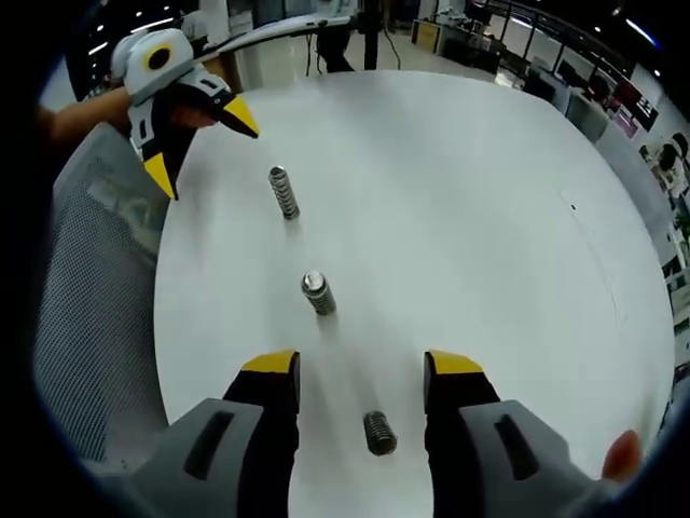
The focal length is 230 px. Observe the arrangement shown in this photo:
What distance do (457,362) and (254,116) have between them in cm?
43.4

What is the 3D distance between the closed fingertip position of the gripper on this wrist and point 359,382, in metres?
0.04

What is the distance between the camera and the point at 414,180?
0.24m

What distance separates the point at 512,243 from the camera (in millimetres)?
203

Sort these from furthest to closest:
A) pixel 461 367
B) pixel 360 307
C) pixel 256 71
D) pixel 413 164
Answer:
pixel 256 71
pixel 413 164
pixel 360 307
pixel 461 367

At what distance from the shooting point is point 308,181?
0.23 metres

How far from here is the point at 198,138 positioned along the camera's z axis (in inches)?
11.86

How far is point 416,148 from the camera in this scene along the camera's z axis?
26.7cm

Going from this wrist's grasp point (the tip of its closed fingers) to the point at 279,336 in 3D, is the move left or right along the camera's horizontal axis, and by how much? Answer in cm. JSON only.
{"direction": "left", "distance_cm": 6.1}

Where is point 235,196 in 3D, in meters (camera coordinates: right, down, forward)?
(-0.134, -0.067, 0.228)

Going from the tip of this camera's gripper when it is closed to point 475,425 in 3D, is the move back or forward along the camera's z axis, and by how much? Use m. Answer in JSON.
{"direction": "back", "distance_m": 0.079}

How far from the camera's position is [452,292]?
0.585 feet

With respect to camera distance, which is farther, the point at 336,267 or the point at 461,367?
the point at 336,267

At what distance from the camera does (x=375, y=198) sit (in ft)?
0.74

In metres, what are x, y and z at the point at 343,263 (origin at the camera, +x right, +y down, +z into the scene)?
(-0.009, 0.006, 0.191)

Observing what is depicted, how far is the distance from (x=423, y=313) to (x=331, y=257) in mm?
89

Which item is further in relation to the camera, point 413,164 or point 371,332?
point 413,164

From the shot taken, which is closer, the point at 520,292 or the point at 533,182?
the point at 520,292

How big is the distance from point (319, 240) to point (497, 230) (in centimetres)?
18.5

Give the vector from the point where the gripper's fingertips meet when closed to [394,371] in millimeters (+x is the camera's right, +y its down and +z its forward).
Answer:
(25, 22, 25)

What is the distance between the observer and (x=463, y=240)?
20.3 cm

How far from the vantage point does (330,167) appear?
0.807ft

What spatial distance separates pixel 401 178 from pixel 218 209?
208mm

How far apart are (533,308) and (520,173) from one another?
0.21 m

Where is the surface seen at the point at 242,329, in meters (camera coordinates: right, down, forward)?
(-0.091, 0.059, 0.163)

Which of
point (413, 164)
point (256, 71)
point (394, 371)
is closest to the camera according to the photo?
point (394, 371)

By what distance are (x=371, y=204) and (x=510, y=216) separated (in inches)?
6.53
